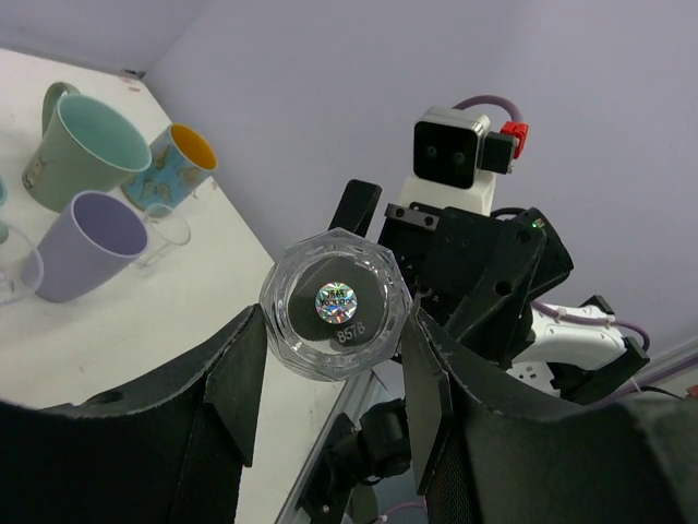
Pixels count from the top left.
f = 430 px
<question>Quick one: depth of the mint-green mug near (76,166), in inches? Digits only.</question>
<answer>17.4</answer>
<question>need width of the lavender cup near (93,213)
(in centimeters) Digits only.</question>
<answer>6.7</answer>
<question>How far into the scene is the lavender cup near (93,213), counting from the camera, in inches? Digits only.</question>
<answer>16.6</answer>
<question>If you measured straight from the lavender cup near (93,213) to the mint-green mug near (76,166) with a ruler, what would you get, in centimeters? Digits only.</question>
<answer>6.3</answer>
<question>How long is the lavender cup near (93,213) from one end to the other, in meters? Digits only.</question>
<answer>0.118</answer>
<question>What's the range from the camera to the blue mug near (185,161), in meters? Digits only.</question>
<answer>0.565</answer>
